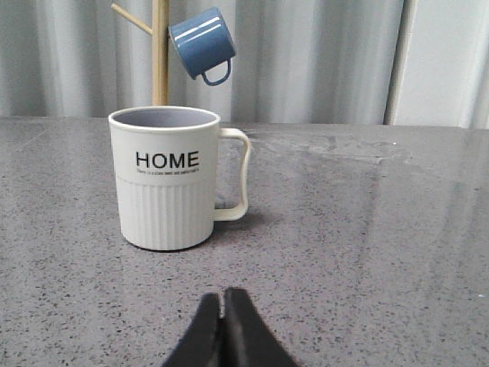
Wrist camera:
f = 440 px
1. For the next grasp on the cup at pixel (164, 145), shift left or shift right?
Left, as far as I can tell.
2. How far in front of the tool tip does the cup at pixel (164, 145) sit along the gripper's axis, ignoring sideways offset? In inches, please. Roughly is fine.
It's 7 inches.
